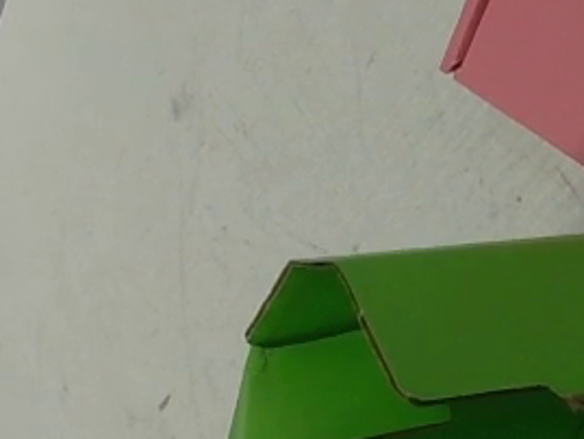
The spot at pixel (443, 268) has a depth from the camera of 0.127 metres.
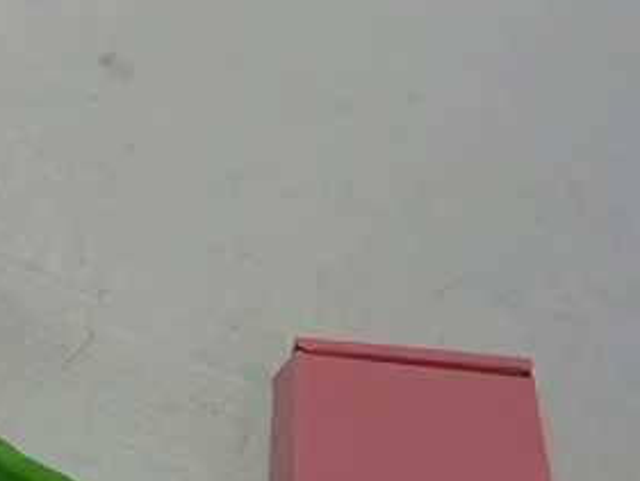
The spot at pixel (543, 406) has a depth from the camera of 0.312 metres.
